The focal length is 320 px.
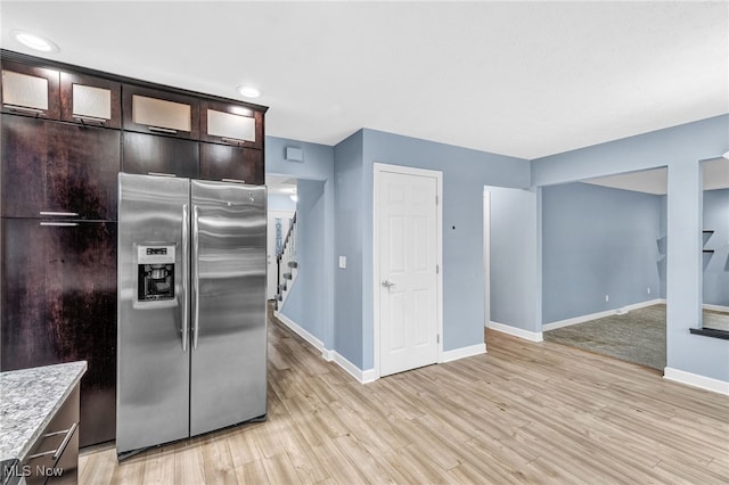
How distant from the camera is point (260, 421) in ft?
8.54

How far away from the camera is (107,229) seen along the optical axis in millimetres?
2256

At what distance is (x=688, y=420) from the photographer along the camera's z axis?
260 centimetres

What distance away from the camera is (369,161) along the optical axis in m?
3.39

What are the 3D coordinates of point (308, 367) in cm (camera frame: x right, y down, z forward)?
(-66, 147, 374)

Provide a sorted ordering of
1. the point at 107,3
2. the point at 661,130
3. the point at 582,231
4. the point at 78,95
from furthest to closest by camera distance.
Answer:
the point at 582,231, the point at 661,130, the point at 78,95, the point at 107,3

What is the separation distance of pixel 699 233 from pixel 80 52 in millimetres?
5424

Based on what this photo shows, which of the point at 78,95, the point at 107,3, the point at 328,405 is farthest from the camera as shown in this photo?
the point at 328,405

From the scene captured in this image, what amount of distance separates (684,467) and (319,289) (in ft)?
11.8

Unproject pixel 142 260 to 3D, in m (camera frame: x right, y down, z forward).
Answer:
(-1.50, 0.12, 2.14)

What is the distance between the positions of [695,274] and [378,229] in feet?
10.5

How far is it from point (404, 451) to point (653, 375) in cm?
311

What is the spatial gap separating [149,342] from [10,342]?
77 centimetres

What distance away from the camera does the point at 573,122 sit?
3266 mm

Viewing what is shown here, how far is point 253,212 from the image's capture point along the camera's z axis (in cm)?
249

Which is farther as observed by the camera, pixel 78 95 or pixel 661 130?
pixel 661 130

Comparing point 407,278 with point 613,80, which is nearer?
point 613,80

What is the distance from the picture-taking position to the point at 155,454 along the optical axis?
220cm

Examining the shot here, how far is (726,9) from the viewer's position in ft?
5.46

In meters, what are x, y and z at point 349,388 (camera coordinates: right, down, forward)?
(-0.15, 1.47, 3.20)

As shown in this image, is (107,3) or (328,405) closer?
(107,3)

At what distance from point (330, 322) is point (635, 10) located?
145 inches

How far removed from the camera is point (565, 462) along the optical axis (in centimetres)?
211
